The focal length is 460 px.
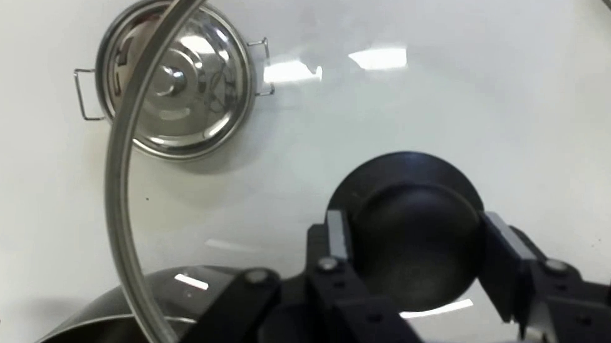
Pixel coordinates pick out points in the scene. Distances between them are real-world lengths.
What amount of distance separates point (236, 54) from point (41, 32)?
0.524ft

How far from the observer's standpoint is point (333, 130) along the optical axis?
32.5cm

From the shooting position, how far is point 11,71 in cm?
35.3

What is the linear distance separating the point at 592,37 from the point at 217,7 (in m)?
0.250

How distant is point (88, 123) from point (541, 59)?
322mm

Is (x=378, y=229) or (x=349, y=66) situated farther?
(x=349, y=66)

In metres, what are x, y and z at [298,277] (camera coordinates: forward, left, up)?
(0.129, 0.002, -0.030)

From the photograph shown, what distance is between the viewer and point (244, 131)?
332 mm

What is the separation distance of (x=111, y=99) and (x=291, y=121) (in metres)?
0.120

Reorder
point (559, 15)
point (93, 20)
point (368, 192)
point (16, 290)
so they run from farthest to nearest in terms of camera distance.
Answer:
point (16, 290), point (93, 20), point (559, 15), point (368, 192)

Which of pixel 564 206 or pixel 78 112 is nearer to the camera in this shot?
pixel 564 206

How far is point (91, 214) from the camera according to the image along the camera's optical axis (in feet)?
1.169

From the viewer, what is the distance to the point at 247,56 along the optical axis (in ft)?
0.961

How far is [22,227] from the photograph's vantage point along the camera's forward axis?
366 mm

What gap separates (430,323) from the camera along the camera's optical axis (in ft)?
1.107

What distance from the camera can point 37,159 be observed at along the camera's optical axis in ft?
1.172

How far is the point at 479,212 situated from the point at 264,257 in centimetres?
21.2

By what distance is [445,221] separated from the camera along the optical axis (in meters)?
0.154

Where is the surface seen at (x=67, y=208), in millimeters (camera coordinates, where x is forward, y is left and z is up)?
(358, 181, -28)

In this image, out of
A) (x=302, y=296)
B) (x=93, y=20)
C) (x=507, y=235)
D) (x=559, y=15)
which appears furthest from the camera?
(x=93, y=20)

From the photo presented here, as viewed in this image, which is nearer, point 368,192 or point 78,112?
point 368,192

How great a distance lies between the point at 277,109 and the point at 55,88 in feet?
0.545

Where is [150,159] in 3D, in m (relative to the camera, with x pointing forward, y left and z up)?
(0.343, 0.114, 0.009)
